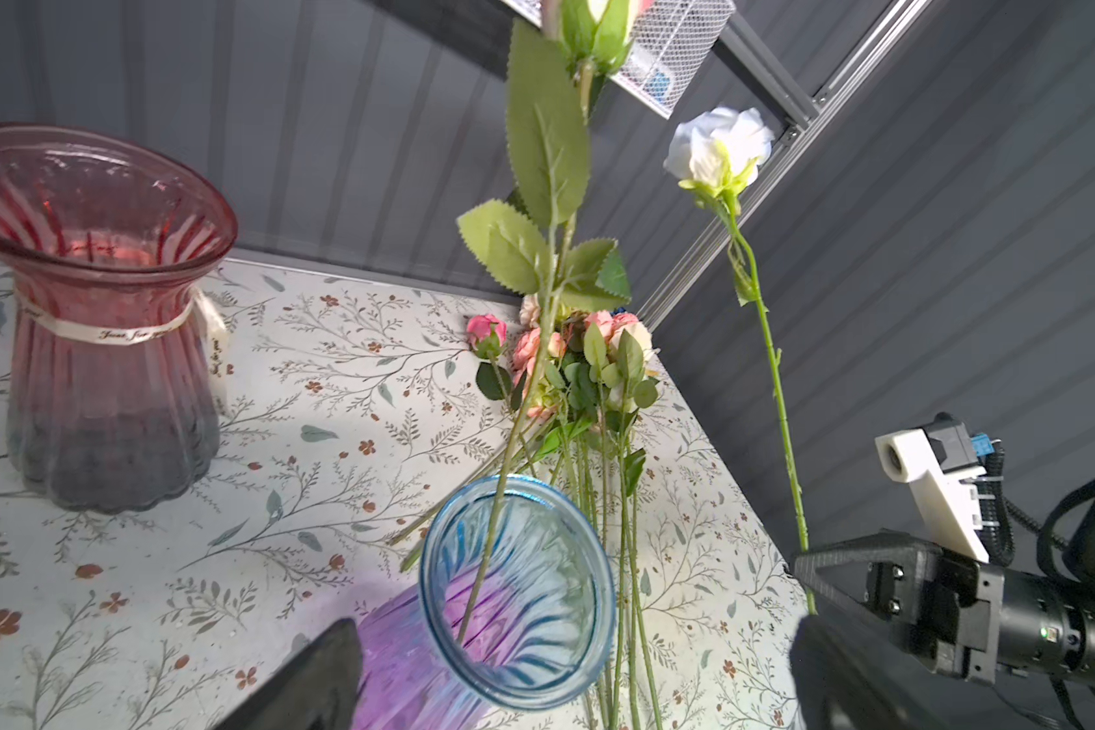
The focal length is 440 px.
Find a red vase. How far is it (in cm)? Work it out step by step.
Position in the image: (105, 226)
Edges: (94, 134), (94, 509)
Size in the image = 509 - 134 = 375 px
Real size ≈ 21.8 cm
Distance from the camera = focal length · real size / size in the image = 440 · 21.8 / 375 = 25.6 cm
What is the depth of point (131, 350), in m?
0.231
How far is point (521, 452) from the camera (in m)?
0.541
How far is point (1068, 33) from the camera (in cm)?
53.7
